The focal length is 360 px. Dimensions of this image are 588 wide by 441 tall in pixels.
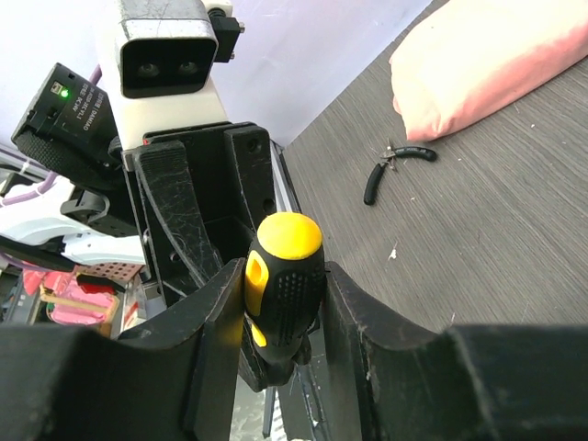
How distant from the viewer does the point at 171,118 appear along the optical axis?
0.182 meters

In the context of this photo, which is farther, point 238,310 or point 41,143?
point 41,143

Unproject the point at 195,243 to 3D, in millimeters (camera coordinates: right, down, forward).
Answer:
(-44, 9, 168)

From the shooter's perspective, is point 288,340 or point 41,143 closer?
point 288,340

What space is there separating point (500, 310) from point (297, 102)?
0.502 m

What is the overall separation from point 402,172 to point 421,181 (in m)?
0.031

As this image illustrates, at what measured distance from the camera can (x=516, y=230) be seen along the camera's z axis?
0.325 metres

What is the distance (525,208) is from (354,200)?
206mm

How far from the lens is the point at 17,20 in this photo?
497 mm

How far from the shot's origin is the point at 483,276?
331mm

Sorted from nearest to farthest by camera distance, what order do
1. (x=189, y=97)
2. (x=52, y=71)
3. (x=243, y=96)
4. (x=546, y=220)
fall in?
(x=189, y=97) → (x=52, y=71) → (x=546, y=220) → (x=243, y=96)

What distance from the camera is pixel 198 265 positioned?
0.544 feet

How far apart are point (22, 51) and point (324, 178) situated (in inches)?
19.04

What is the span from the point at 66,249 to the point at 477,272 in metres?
0.481

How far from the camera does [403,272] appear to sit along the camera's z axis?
0.392 metres

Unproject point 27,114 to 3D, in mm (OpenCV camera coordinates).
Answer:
(-148, -62, 202)

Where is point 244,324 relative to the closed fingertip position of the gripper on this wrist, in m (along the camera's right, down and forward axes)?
(-0.016, 0.024, 0.003)

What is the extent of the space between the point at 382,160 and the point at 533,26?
0.665 ft

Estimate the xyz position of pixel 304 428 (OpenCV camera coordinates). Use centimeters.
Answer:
(1.7, 22.9, 40.2)

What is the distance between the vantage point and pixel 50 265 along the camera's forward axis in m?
0.470

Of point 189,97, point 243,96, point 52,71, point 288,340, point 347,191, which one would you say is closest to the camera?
point 288,340

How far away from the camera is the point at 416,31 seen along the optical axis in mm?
479

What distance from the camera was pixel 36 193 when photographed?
37.0 centimetres

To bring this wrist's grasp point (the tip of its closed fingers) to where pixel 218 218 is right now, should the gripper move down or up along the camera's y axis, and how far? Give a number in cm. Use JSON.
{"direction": "up", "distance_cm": 2.1}

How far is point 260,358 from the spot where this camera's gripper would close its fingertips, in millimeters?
43

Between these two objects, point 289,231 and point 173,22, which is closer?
point 289,231

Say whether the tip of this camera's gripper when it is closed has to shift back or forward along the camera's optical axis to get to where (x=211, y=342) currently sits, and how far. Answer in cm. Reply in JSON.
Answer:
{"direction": "back", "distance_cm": 6.6}
